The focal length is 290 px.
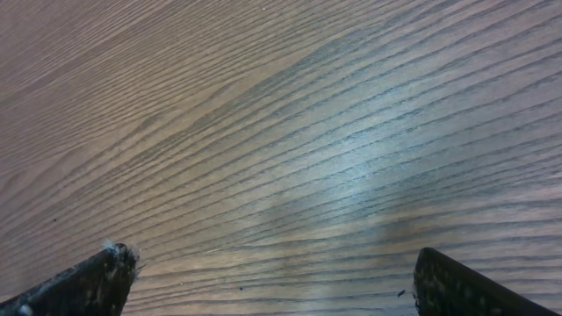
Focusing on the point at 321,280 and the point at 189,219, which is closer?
the point at 321,280

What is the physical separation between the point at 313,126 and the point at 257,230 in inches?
3.19

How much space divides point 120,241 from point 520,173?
0.928ft

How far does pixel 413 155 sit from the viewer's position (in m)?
0.170

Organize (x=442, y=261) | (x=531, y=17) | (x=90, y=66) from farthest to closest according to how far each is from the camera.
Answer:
(x=90, y=66) > (x=531, y=17) > (x=442, y=261)

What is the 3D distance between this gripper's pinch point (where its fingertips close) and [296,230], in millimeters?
95

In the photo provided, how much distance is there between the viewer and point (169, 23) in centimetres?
25.0

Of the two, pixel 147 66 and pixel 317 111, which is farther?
pixel 147 66

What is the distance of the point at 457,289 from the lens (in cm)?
7.4

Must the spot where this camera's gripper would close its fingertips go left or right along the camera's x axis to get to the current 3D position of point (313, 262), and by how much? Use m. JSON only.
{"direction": "right", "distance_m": 0.022}

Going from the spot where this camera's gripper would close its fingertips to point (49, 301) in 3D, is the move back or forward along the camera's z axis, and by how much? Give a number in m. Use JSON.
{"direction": "back", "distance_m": 0.034}

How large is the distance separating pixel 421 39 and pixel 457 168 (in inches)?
3.25

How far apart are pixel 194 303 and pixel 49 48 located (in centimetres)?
30.7

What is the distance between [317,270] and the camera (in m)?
0.180

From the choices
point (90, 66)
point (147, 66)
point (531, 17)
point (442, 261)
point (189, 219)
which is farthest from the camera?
point (90, 66)

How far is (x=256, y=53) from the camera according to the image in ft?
0.707

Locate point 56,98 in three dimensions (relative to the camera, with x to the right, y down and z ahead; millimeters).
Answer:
(-228, -60, 290)

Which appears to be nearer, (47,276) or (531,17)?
(531,17)

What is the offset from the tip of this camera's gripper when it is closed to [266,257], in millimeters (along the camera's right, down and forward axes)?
(-8, 34, 98)

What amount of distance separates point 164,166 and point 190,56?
94mm

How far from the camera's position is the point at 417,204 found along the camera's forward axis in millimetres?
165

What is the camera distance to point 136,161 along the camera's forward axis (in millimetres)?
243

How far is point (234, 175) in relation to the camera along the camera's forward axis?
0.685ft

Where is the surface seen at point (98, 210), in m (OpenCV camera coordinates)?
(-0.159, 0.048, 0.251)

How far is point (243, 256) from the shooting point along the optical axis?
19.9 cm

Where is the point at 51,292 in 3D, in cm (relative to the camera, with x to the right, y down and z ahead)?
(-5.1, 3.0, 6.3)

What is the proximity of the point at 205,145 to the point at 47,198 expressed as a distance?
0.606 feet
